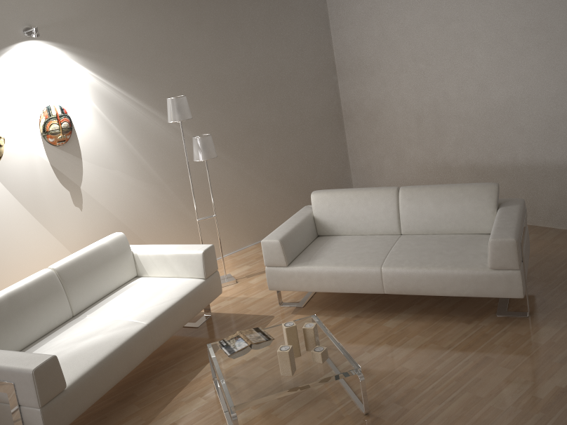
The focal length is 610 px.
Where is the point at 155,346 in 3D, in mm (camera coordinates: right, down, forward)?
(-802, 824, 4010)

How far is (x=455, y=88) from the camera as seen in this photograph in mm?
5813

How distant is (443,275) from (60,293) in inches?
98.0

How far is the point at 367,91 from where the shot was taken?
262 inches

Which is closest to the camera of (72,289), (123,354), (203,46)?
(123,354)

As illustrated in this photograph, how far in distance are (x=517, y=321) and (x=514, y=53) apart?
2.45 metres

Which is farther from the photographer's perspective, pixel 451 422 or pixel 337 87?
pixel 337 87

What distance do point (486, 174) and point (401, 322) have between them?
7.31ft

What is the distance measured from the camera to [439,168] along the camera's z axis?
6247 millimetres

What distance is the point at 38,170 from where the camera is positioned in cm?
488

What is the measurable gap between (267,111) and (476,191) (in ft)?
8.41

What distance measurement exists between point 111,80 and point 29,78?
2.25 feet

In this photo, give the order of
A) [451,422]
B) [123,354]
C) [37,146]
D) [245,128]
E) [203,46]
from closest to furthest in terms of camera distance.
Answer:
1. [451,422]
2. [123,354]
3. [37,146]
4. [203,46]
5. [245,128]

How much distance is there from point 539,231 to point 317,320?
263 centimetres

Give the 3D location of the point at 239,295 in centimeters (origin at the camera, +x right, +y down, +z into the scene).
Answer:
(-36, 67, 516)

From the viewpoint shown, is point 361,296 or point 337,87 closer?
point 361,296

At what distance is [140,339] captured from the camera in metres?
3.88

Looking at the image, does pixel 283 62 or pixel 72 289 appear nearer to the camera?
pixel 72 289

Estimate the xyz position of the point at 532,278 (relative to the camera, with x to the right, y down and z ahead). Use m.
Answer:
(1.82, 0.47, 4.61)

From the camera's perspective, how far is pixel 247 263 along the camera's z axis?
588 cm

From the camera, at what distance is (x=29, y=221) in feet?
16.0

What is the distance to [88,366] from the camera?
352 cm

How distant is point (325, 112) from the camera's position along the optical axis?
6.85 metres
